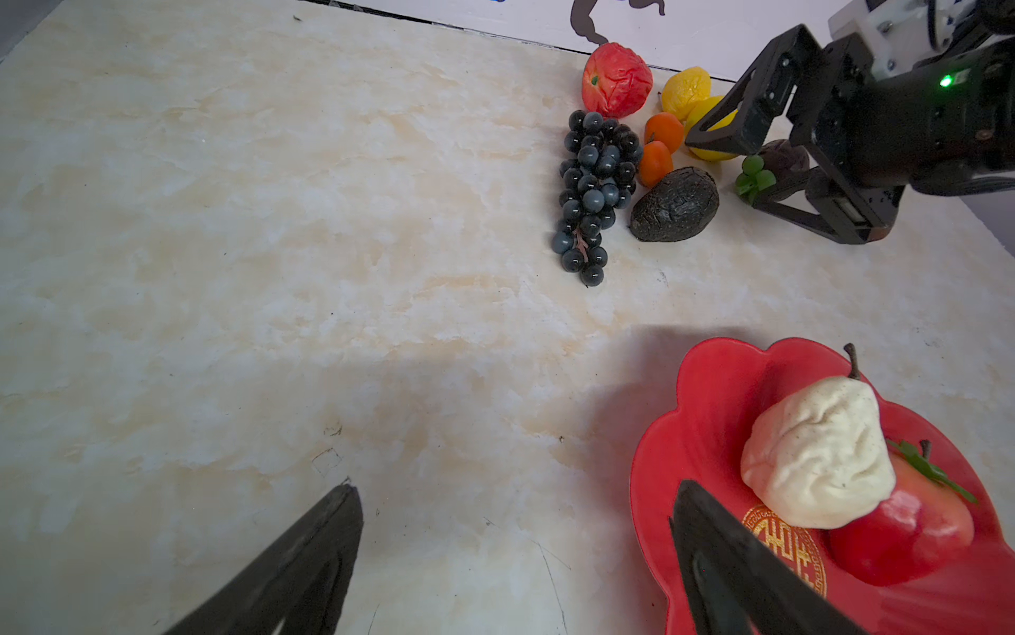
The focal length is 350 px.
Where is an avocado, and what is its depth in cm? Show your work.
Location: (674, 205)
Endpoints: (654, 186), (697, 234)
Size in the image = sqrt((697 - 654)^2 + (234 - 186)^2) = 64 px
Real size: about 5.6 cm
Distance = focal length * real size / size in the image = 350 * 5.6 / 64 = 30.6 cm
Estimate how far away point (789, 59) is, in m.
0.21
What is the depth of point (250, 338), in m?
0.23
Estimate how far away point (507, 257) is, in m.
0.30
